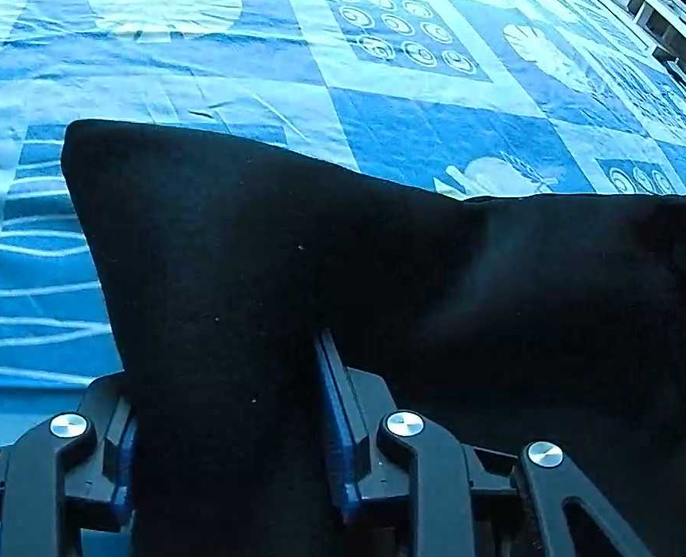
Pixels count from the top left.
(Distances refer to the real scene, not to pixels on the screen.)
### Kindly provide the distance between the point at (411,122) and the point at (200,397). No need to be exact.
About 26 cm

### Kindly provide the distance between the point at (592,145) and the black pants @ (392,289). No need to be exact.
About 37 cm

### Kindly provide the distance between the point at (439,236) and the point at (275,421). No need to be exact.
About 8 cm

### Kindly provide the distance between the point at (574,83) and the point at (242,373). No need to be exact.
About 54 cm

### Now determine: the point at (242,373) or the black pants @ (392,289), which is farther from the camera?
The black pants @ (392,289)

### distance from camera to the point at (592,145)? No need to be exact.
About 40 cm

### Please tell me the depth of the point at (439,236) as seen from the camera. No need to be exact.
About 15 cm

